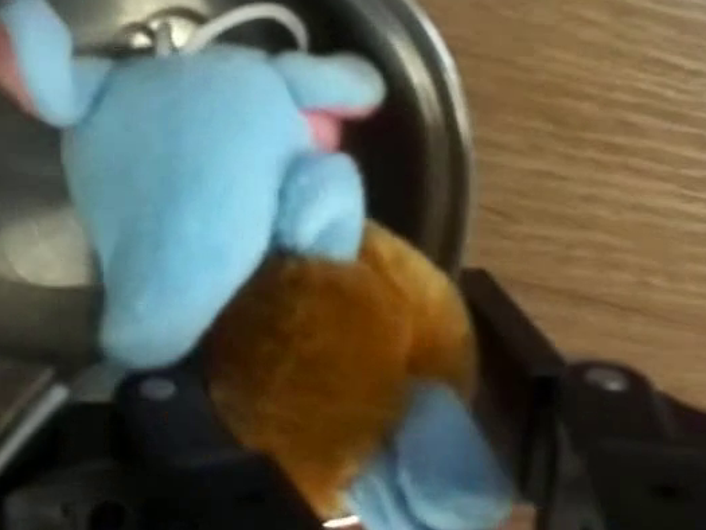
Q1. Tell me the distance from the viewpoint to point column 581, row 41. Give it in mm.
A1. Approximately 203 millimetres.

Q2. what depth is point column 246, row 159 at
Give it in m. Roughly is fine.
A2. It's roughly 0.14 metres from the lens.

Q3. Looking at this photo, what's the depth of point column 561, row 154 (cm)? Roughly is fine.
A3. It's about 21 centimetres away.

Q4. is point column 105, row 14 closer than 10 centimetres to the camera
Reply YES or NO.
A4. NO

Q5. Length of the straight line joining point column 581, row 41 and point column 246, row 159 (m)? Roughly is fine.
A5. Best guess: 0.09 metres.

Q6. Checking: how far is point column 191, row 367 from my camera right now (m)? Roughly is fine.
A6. About 0.14 metres from the camera.

